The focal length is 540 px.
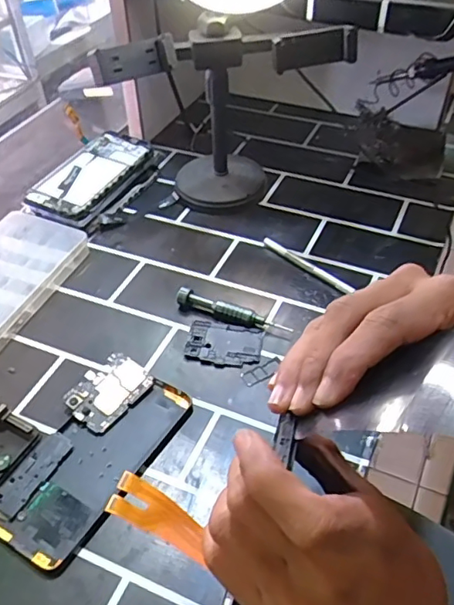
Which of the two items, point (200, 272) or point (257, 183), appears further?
point (257, 183)

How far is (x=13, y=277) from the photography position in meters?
0.551

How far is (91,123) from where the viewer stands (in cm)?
80.6

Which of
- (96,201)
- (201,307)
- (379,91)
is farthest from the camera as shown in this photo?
(379,91)

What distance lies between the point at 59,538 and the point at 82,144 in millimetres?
474

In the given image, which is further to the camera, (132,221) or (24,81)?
(24,81)

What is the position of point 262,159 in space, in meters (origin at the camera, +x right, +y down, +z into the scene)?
(0.044, -0.176, 0.694)

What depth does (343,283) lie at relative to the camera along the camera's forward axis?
1.752 ft

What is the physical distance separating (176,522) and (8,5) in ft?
5.976

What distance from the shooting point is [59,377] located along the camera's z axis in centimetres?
45.6

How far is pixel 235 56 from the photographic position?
557 millimetres

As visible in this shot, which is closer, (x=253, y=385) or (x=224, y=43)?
(x=253, y=385)

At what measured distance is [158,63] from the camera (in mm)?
524

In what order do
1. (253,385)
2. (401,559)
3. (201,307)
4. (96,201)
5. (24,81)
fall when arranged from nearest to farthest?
(401,559)
(253,385)
(201,307)
(96,201)
(24,81)

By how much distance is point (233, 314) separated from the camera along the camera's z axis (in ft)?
1.636

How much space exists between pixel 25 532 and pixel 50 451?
0.060 metres

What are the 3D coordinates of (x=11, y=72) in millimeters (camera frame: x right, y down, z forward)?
(-706, -748, 1843)

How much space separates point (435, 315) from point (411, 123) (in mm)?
609

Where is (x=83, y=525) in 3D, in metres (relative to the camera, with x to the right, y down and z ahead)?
(-0.099, 0.154, 0.363)

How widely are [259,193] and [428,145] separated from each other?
232mm

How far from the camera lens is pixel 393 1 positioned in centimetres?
52.2

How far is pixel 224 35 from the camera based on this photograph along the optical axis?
53.7cm

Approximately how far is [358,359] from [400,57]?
56.3cm
